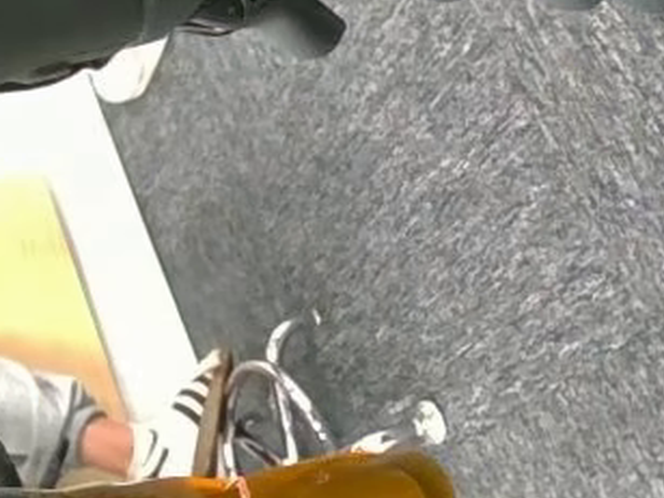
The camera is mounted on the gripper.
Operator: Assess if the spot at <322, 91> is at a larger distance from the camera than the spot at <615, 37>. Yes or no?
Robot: Yes
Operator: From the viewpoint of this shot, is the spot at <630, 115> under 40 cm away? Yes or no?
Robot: No
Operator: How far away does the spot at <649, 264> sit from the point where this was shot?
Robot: 75.5 cm from the camera.
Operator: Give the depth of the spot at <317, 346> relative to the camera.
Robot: Depth: 121.1 cm.
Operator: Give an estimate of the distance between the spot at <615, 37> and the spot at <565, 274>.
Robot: My estimate is 22.1 cm.
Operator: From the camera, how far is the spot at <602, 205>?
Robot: I'd say 78.8 cm.
